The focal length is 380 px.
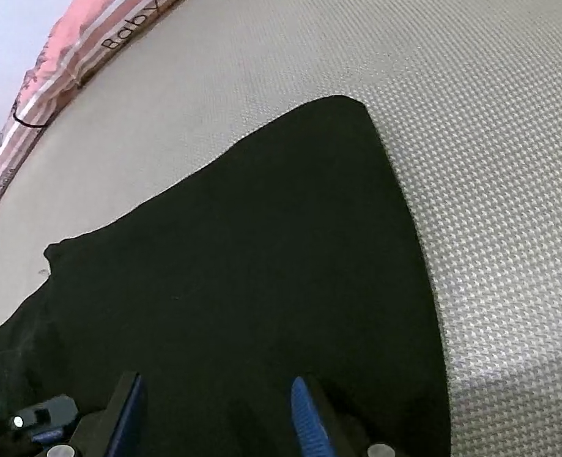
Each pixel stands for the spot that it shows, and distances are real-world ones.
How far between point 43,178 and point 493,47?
495 millimetres

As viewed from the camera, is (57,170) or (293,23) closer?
(293,23)

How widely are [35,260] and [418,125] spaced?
40.4cm

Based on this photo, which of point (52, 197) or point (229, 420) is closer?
point (229, 420)

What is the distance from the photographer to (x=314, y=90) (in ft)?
0.670

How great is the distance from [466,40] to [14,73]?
74.7 cm

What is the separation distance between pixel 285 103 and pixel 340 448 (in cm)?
18.5

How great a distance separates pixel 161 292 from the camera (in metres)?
0.197

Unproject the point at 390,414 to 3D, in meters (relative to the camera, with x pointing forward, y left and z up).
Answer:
(0.119, -0.041, -0.064)

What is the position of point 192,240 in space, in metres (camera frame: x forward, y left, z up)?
(0.199, 0.047, -0.006)

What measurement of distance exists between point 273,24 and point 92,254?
0.214 metres

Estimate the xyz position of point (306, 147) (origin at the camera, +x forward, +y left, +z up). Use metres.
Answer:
(0.177, -0.013, 0.038)

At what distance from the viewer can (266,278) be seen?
166mm

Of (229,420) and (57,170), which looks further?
(57,170)

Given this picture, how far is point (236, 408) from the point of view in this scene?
0.148 meters

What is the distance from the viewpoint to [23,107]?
0.429 m

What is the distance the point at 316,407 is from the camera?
0.095 metres

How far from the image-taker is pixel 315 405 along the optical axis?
9.6cm

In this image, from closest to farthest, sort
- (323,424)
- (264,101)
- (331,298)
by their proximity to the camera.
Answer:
(323,424) → (331,298) → (264,101)

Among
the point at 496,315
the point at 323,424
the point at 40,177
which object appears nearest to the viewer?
the point at 323,424

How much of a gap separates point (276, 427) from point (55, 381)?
7.63 inches

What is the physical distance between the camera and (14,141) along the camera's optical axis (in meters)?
0.476

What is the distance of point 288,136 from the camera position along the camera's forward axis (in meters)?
0.185
